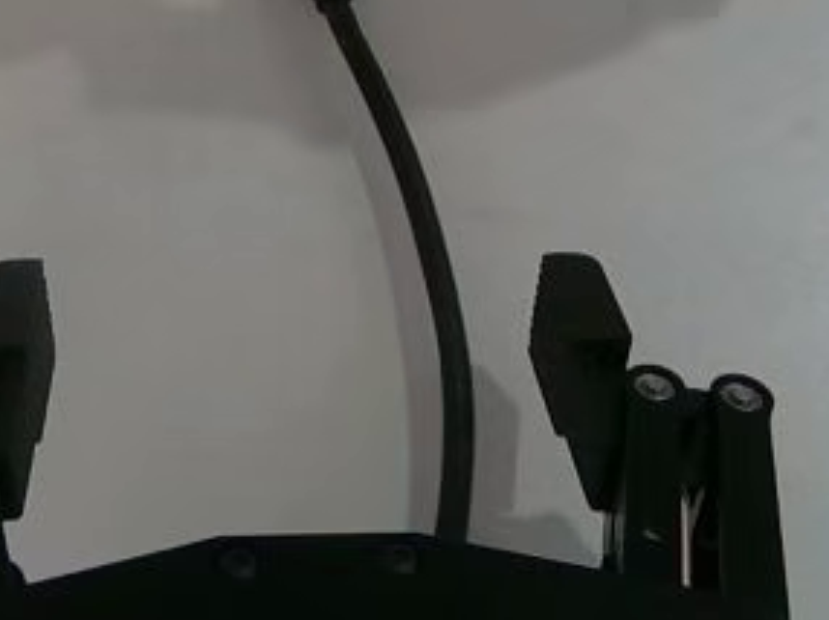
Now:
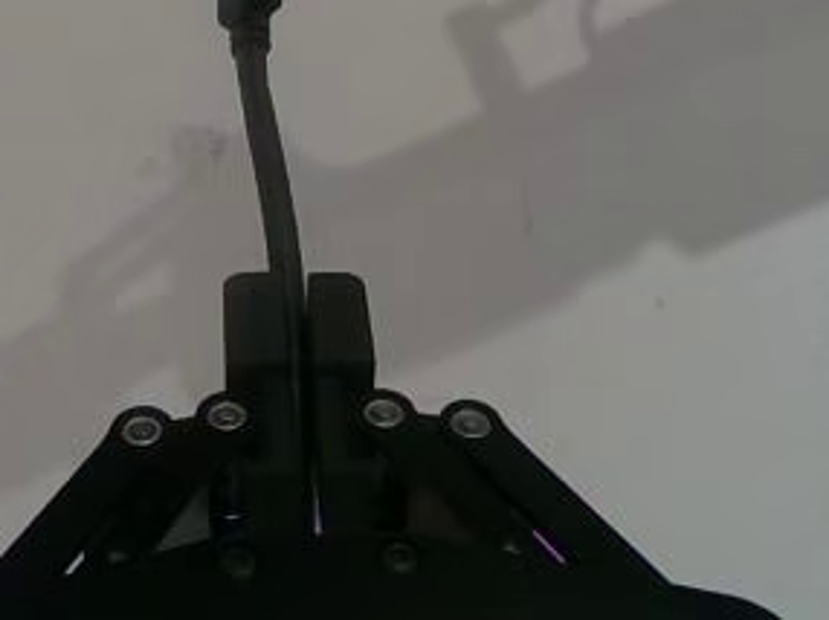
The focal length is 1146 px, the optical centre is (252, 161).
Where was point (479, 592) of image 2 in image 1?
on the gripper
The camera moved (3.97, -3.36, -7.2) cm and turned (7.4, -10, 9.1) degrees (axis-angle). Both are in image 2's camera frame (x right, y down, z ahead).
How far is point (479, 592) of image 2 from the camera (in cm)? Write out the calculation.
Same point in image 1: it moves with the camera, so can't triangulate
Depth by eye ≈ 10.6 cm
